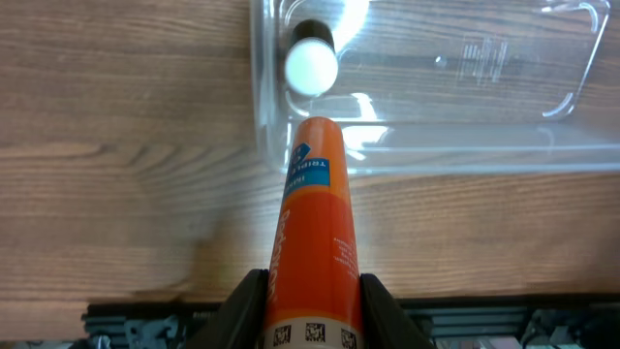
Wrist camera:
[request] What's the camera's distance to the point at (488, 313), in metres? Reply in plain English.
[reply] The estimated depth of the point at (488, 313) from the camera is 0.413 m.
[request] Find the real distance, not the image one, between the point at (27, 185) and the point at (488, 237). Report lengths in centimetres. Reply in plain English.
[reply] Straight-line distance, the point at (27, 185) to the point at (488, 237): 50.1 cm.
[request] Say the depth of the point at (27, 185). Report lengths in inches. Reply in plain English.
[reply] The estimated depth of the point at (27, 185) from the camera is 12.0 in.
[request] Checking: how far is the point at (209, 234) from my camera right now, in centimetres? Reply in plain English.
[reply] Measured from the camera, the point at (209, 234) is 34.5 cm away.
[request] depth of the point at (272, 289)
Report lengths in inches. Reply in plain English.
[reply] The range from the camera to the point at (272, 289) is 3.3 in.
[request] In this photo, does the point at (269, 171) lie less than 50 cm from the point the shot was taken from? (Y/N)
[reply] Y
